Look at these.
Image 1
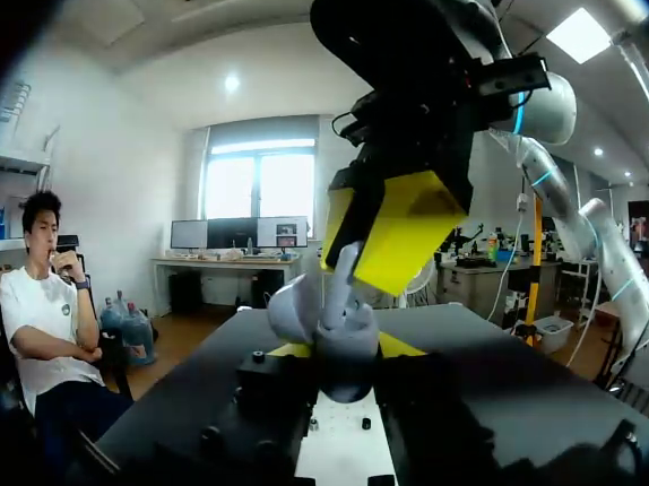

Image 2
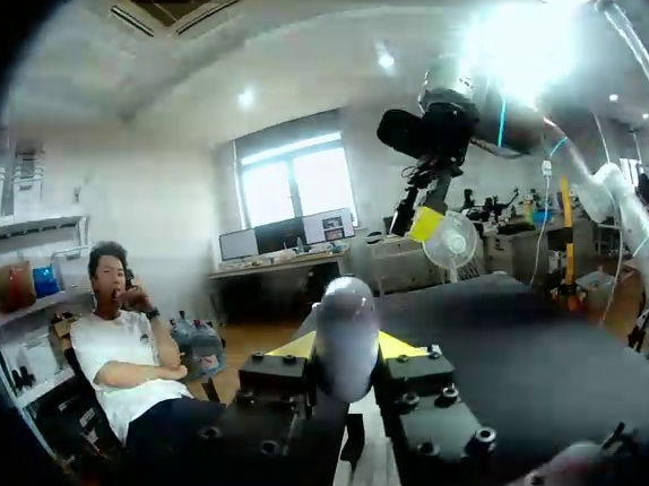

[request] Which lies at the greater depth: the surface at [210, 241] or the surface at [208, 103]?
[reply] The surface at [210, 241]
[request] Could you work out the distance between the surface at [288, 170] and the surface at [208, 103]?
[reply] 1.43 m
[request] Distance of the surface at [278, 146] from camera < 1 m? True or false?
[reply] False
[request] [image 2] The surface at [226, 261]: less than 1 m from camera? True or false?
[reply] False
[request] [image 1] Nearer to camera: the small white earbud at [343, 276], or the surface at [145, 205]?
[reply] The small white earbud at [343, 276]
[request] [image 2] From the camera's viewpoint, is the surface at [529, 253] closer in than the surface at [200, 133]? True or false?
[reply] True
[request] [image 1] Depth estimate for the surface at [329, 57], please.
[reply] 1.67 m
